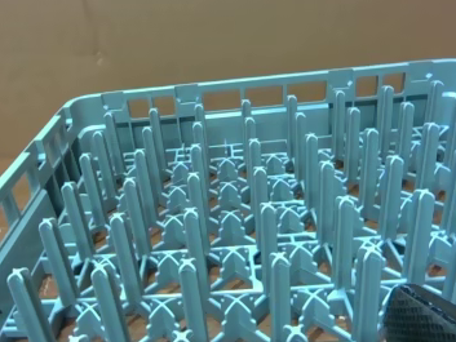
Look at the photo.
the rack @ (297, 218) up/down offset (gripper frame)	down 151 millimeters
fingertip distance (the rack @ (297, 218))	320 millimeters
